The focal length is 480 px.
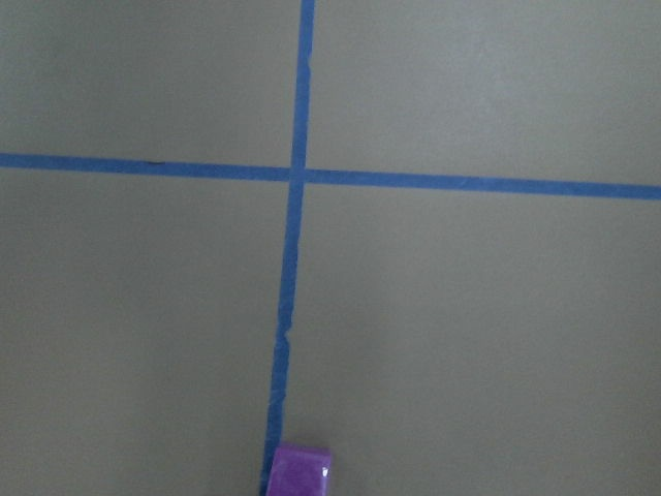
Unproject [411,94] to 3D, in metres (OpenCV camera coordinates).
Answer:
(0.055, -0.105, 0.330)

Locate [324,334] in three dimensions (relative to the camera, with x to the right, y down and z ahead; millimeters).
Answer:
(-4, 54, 295)

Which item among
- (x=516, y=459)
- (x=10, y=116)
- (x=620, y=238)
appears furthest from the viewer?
(x=10, y=116)

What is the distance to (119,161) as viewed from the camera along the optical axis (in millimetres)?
320

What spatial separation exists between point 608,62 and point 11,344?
1.436 ft

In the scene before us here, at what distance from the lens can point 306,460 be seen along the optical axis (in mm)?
264

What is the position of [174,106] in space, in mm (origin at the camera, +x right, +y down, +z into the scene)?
(-109, -96, 329)

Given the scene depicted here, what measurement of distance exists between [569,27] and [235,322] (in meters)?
0.311

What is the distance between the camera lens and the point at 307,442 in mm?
280

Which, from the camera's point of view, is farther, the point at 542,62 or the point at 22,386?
the point at 542,62

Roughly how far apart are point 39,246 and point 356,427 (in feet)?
0.759

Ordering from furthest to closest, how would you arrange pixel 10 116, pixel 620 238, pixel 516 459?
pixel 10 116 > pixel 620 238 > pixel 516 459

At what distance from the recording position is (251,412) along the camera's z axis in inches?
11.19

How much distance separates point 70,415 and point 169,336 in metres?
0.073

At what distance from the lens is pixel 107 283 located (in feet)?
0.992

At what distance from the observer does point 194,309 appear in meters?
0.298

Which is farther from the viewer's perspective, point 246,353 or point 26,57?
point 26,57

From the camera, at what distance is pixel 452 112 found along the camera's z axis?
327mm

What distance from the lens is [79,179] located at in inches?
12.52

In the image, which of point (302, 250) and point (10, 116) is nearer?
point (302, 250)

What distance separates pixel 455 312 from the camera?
0.974 feet

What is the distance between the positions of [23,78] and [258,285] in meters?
0.226
